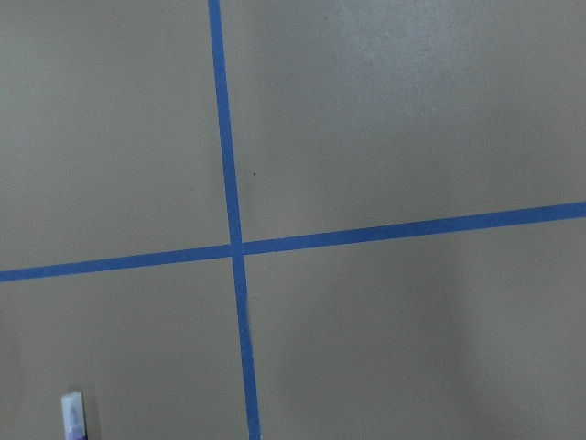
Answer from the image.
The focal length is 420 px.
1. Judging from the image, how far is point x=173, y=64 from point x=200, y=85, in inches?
About 1.3 in.
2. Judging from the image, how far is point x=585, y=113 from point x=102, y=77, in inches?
About 14.8 in.
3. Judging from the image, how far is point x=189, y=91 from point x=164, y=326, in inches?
About 7.7 in.
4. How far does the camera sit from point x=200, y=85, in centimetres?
About 34.7 cm.
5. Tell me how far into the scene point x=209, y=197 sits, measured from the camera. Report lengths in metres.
About 0.342 m.
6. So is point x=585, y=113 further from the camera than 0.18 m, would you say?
Yep.
